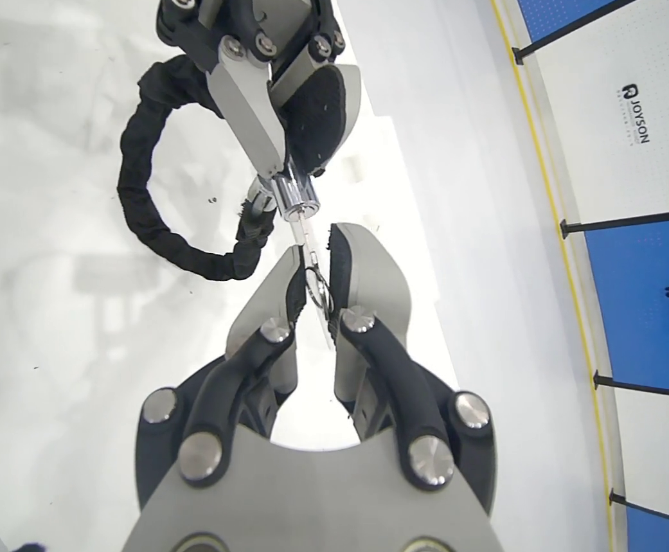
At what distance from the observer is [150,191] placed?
305 millimetres

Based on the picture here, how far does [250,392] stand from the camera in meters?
0.074

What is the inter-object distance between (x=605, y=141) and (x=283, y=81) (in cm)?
315.8

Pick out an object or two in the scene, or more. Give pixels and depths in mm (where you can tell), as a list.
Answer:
- lock [294, 198]: 133 mm
- key [301, 236]
- black cable [131, 195]

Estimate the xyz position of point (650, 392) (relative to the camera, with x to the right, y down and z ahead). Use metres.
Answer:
(2.812, 1.052, 2.668)

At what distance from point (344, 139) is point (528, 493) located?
8.999ft

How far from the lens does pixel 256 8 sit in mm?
123

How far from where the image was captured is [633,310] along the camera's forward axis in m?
2.558

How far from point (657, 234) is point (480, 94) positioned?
5.844ft

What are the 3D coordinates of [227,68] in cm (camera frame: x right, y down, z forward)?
(-4.3, -8.2, 11.2)

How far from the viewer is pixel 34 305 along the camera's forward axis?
0.255 m

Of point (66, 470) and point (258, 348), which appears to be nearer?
point (258, 348)

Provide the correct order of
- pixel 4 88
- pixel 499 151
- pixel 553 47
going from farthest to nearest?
pixel 553 47, pixel 499 151, pixel 4 88

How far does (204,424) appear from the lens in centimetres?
6.4

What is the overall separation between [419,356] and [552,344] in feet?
7.813

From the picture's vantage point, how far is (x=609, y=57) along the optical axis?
6.653 feet

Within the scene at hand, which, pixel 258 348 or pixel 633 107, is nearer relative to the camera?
pixel 258 348

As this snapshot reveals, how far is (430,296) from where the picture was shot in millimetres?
512
